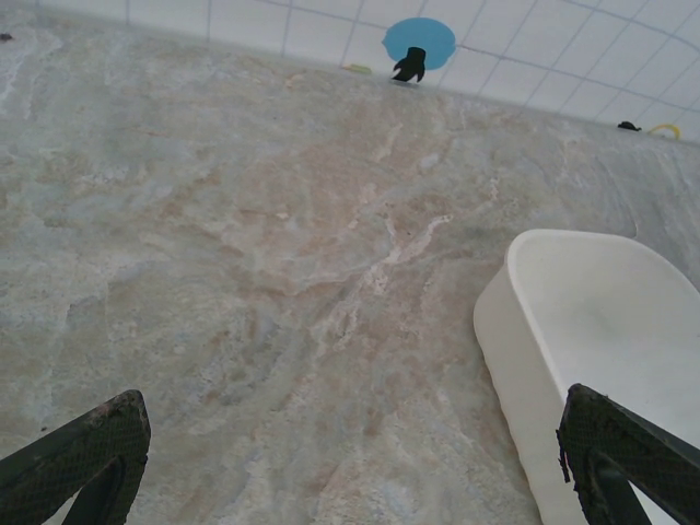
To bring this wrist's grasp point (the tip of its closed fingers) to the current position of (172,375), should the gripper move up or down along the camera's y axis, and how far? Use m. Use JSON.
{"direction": "down", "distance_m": 0.026}

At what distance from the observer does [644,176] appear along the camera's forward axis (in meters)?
0.54

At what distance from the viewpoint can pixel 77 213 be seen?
0.26 m

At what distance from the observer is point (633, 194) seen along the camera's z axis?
50.3cm

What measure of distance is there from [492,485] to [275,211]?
0.23 meters

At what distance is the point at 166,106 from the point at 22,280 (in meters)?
0.18

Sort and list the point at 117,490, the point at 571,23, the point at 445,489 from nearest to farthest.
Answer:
the point at 117,490
the point at 445,489
the point at 571,23

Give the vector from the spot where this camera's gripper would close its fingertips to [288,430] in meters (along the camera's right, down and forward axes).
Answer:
(-0.033, 0.055, 0.131)

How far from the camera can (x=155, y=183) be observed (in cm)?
29.6

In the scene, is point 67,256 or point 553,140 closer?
point 67,256

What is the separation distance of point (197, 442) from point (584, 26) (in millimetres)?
605

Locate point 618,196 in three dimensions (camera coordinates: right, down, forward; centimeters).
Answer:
(31.0, -7.8, 48.7)

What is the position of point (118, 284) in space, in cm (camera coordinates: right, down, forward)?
(-13.2, 1.2, 24.5)

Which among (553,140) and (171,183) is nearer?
(171,183)

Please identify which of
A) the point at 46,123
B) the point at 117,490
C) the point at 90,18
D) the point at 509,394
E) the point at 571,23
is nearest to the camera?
the point at 117,490

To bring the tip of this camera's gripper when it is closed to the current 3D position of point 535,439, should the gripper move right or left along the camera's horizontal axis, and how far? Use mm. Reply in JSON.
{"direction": "right", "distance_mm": 102}

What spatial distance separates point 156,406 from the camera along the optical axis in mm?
214

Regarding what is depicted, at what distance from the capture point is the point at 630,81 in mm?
594

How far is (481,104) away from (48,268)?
474mm

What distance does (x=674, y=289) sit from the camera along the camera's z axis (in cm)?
31.0

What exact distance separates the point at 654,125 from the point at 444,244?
21.91 inches

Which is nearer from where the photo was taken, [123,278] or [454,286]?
[123,278]

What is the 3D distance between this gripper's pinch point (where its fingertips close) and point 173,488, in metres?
0.15

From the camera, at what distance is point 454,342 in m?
0.29

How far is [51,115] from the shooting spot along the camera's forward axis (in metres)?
0.30

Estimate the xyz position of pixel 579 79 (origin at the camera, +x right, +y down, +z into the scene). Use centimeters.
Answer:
(31.3, -25.2, 57.7)

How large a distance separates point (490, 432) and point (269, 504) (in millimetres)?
138
